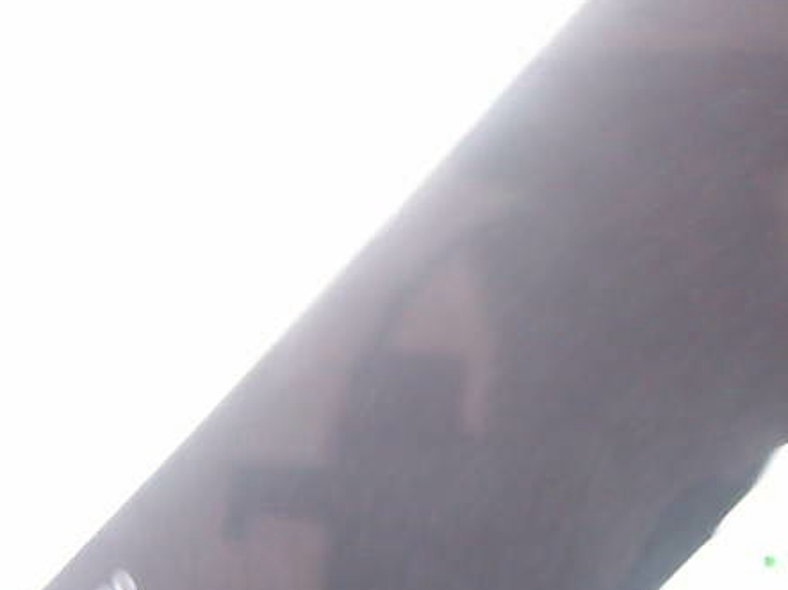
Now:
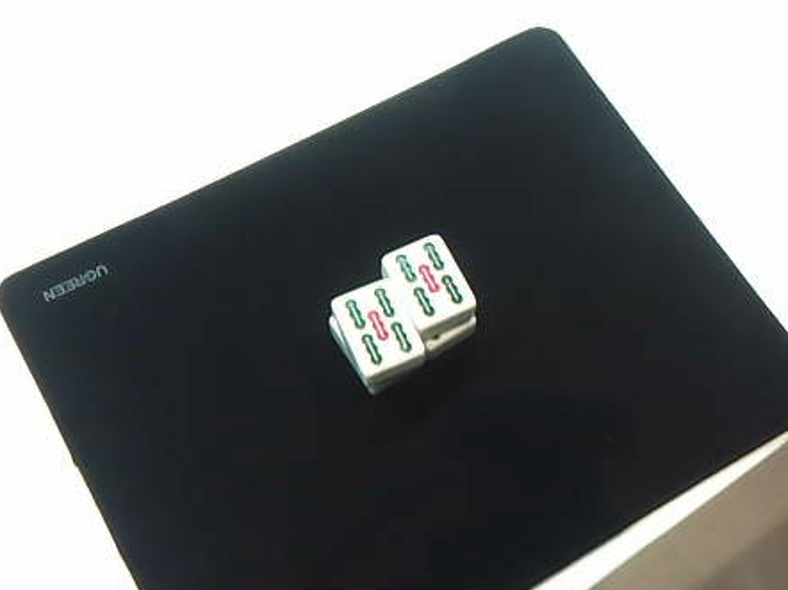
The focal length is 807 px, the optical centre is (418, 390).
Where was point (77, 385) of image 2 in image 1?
out of view
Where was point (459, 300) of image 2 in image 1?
out of view
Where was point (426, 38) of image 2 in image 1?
out of view
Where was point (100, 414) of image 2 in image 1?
out of view
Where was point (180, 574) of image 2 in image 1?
out of view
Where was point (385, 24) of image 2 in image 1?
out of view
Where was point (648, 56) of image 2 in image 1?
out of view
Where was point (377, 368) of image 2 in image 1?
out of view
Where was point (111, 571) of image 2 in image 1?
out of view
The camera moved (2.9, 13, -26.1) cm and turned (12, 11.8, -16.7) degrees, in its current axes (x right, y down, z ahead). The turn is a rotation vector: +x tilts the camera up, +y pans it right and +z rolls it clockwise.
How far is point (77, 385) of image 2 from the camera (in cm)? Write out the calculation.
Match in image 1: out of view, so can't triangulate
Estimated depth ≈ 42.4 cm
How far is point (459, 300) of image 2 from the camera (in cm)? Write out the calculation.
Match in image 1: out of view, so can't triangulate
Estimated depth ≈ 39.8 cm
